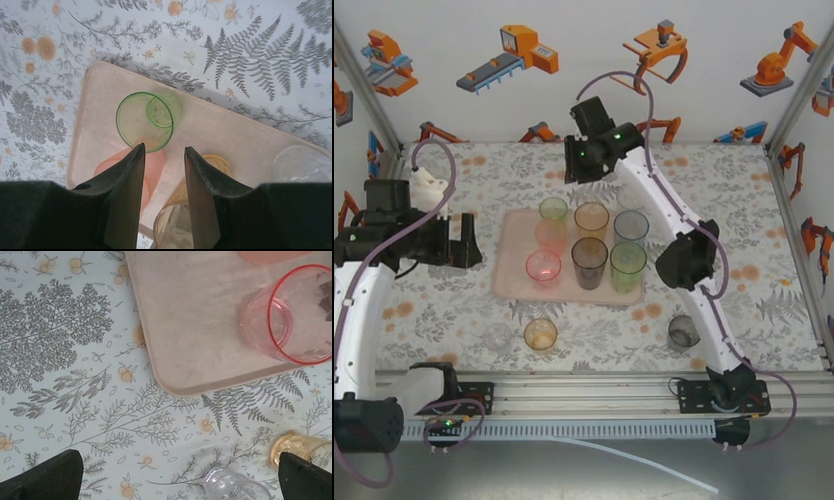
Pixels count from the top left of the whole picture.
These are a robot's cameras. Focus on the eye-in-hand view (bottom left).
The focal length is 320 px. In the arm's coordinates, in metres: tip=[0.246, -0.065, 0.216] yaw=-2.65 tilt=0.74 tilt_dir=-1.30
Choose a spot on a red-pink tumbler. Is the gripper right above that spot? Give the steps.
Red-pink tumbler: pixel (302, 314)
Going straight down, the gripper lands at: (144, 406)
Error right in the picture ≈ 0.180 m
Error up in the picture ≈ 0.100 m
Picture right, in the arm's axes = (cos(yaw), sin(yaw)) = (cos(-2.65), sin(-2.65)) = (-0.882, -0.472)
Picture up, in the arm's axes = (-sin(yaw), cos(yaw)) = (0.472, -0.882)
Move = error right × picture right + error up × picture up = 0.180 × (-0.882, -0.472) + 0.100 × (0.472, -0.882) = (-0.112, -0.173) m
Goal = tip + move = (0.246, -0.065) + (-0.112, -0.173) = (0.134, -0.238) m
Distance to move = √((-0.112)² + (-0.173)²) = 0.206 m
Lined up (within 0.02 m)? 0.206 ≥ 0.02, so no
